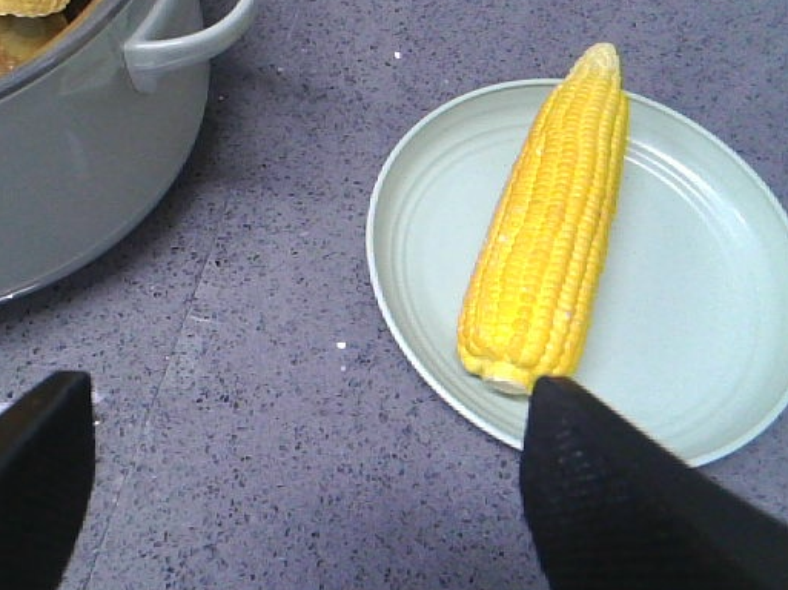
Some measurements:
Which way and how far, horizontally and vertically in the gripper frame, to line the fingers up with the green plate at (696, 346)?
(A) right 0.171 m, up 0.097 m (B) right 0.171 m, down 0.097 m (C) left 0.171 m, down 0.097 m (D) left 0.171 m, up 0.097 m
(B)
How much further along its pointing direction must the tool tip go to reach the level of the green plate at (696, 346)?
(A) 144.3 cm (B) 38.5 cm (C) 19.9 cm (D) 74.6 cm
(C)
